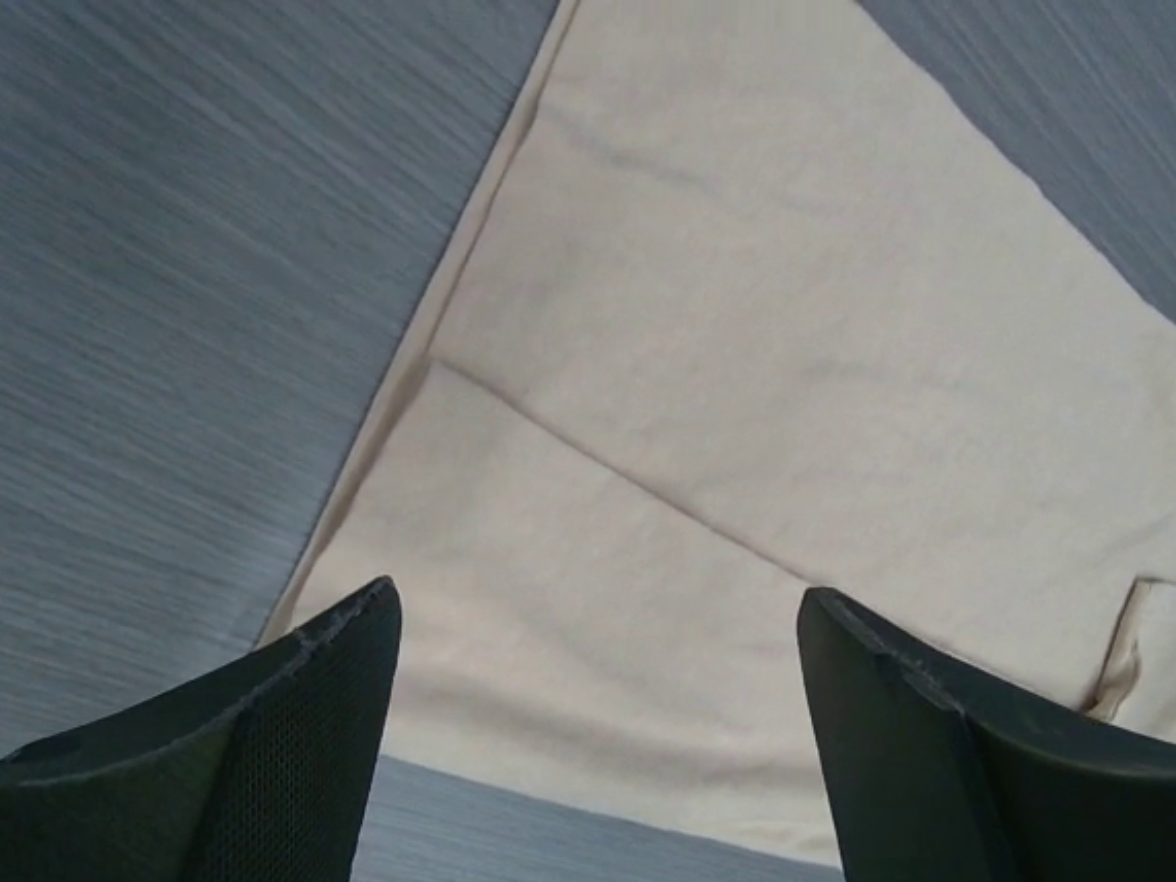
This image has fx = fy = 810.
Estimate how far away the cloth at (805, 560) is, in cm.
34.8
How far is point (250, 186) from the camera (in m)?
0.232
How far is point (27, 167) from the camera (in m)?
0.210
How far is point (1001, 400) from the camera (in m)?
0.374
